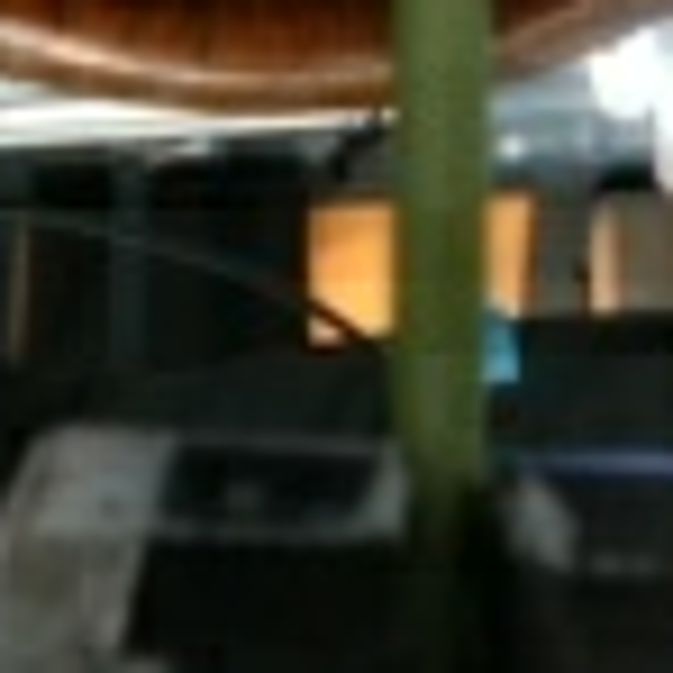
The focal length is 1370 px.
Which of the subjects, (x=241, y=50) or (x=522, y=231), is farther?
(x=522, y=231)

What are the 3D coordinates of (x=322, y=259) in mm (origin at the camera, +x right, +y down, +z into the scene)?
(-23, -134, 2378)

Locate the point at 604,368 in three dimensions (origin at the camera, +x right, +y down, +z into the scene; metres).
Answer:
(0.235, 0.028, 1.197)

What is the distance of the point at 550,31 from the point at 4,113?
583 mm

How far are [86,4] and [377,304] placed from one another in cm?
224.0

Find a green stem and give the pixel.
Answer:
(441, 231)

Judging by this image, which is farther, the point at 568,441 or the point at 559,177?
the point at 559,177

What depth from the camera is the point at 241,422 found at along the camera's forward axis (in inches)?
47.23

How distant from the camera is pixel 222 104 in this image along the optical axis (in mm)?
121

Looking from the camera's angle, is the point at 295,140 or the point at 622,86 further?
the point at 295,140

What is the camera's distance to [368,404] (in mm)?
1191

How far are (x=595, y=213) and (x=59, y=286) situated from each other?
3.245ft

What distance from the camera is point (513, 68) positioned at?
116mm

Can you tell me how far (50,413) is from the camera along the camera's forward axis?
48.33 inches

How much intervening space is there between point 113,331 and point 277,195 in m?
0.556

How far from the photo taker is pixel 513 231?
239.2 centimetres

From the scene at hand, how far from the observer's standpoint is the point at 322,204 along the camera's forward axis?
2384mm

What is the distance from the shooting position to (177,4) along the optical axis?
118 mm
